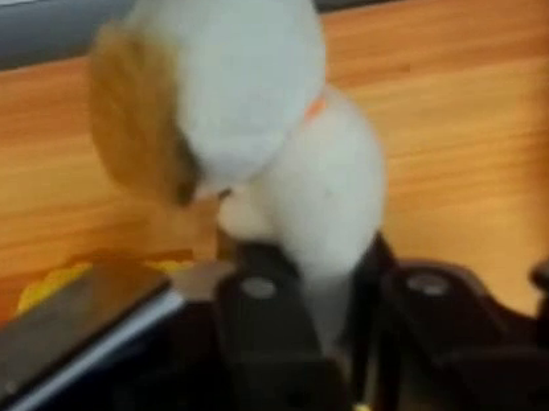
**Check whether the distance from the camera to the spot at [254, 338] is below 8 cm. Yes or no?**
No

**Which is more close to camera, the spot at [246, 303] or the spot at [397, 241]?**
The spot at [246, 303]

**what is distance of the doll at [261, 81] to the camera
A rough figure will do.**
13 cm

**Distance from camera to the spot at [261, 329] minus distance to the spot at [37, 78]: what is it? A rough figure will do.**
-7 cm

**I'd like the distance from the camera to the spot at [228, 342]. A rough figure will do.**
11 cm

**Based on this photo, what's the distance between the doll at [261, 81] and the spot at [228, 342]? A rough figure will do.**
4 cm

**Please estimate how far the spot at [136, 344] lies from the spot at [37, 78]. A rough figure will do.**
9 cm

